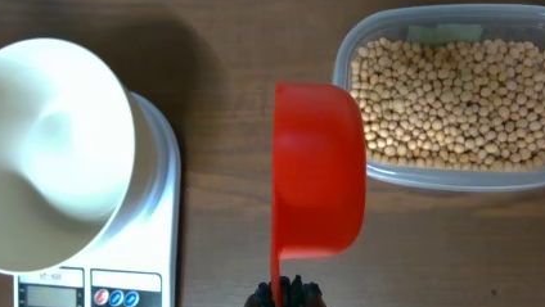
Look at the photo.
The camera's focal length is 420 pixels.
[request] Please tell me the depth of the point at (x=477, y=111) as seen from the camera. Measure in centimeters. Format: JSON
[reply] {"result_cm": 28.5}
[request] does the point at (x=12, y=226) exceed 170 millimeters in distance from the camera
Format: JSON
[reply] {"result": true}
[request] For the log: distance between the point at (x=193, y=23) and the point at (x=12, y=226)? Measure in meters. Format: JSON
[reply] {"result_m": 0.235}
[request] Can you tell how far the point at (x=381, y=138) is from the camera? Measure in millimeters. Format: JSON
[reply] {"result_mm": 285}
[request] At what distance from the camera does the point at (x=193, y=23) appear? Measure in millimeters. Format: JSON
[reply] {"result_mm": 398}
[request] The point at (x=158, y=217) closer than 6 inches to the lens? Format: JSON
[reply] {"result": false}
